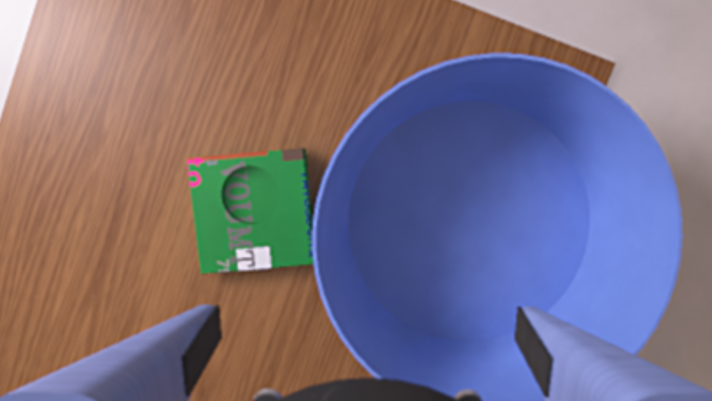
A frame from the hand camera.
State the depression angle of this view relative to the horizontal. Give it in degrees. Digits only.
85
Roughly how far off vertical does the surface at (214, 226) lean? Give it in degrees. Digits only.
90
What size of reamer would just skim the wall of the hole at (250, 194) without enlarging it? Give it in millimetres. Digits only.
34
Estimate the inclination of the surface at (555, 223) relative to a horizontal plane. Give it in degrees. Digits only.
0
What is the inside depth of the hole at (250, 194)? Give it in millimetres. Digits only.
5
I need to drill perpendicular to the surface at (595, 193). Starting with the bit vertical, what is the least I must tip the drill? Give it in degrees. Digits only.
78
